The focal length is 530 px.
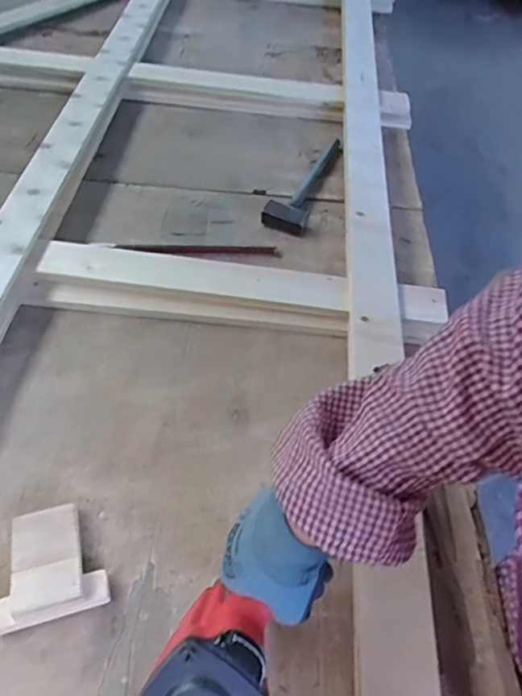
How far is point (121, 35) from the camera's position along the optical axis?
1220 mm

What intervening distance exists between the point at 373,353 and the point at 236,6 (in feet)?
3.954

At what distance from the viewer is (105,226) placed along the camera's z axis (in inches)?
35.56

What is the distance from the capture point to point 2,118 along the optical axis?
1.066m

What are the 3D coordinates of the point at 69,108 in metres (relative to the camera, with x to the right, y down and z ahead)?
(-0.372, -0.466, 1.031)

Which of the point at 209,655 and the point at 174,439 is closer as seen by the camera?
the point at 209,655

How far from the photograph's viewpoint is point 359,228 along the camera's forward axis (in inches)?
34.75

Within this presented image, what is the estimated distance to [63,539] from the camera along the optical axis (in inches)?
22.50

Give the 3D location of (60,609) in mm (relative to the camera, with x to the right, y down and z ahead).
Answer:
(-202, 264, 535)

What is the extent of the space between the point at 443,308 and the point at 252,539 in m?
0.527

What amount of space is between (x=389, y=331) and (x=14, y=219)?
593 mm

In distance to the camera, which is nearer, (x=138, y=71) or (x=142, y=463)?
(x=142, y=463)

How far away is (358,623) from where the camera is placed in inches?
20.62

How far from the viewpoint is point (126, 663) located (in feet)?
1.740

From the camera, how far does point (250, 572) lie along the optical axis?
37.8 centimetres

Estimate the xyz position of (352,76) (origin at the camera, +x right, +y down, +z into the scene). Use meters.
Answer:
(0.200, -0.596, 1.161)

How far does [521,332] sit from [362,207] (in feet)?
2.162

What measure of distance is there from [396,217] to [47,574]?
78.7cm

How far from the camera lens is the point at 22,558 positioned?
55.9cm

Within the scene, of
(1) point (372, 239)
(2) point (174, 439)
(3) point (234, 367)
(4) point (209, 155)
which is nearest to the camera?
(2) point (174, 439)

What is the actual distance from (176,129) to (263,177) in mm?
237

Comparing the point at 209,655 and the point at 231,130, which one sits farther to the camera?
the point at 231,130

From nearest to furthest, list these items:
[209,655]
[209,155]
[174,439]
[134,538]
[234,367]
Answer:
[209,655] → [134,538] → [174,439] → [234,367] → [209,155]
